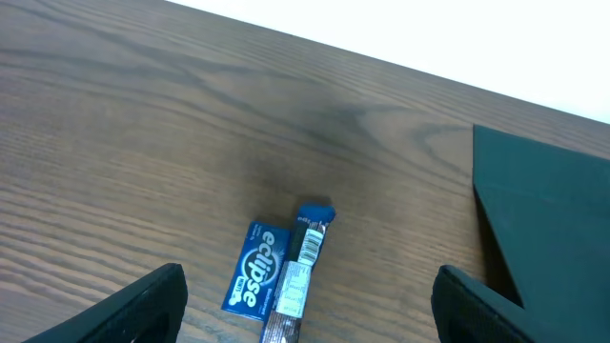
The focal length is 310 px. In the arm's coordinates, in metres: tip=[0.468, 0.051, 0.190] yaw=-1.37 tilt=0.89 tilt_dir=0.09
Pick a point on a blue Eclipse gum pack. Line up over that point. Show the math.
Blue Eclipse gum pack: pixel (249, 298)
Where the gripper would land: (277, 301)
Error right in the image ≈ -0.022 m
Error up in the image ≈ 0.001 m
Image right, in the arm's axes = (cos(yaw), sin(yaw)) = (cos(-1.37), sin(-1.37)) = (0.199, -0.980)
Image up, in the arm's axes = (-sin(yaw), cos(yaw)) = (0.980, 0.199)
Move = error right · image right + error up · image up = -0.022 · (0.199, -0.980) + 0.001 · (0.980, 0.199) = (-0.003, 0.022) m
Target = tip + move = (0.468, 0.051) + (-0.003, 0.022) = (0.465, 0.073) m
Length of the move = √((-0.003)² + 0.022²) = 0.022 m
Already lined up (within 0.02 m)? 0.022 ≥ 0.02, so no
